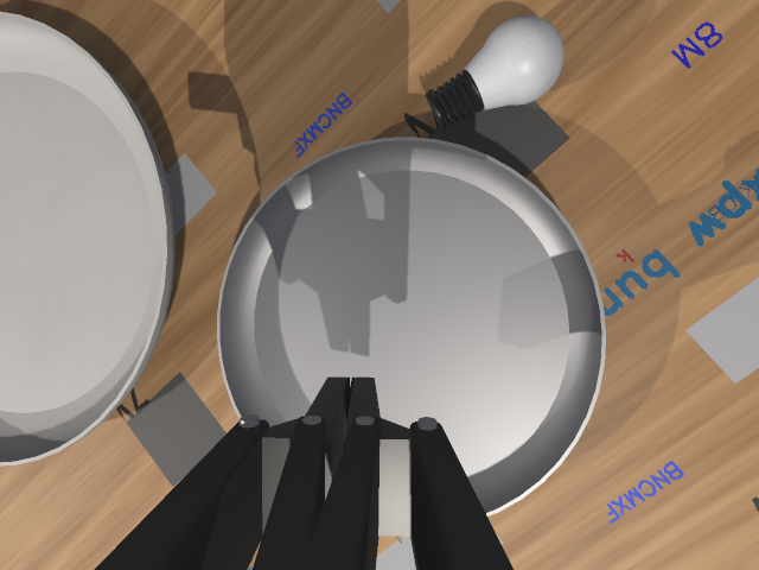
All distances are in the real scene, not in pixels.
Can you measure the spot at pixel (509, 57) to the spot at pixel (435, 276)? 8.4 cm
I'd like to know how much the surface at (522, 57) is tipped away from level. 18 deg
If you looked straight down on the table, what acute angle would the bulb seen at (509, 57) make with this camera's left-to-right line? 27 deg
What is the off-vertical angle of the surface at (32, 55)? 65 deg
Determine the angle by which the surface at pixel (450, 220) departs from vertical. 90 deg
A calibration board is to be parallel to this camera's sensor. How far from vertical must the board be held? 77 deg
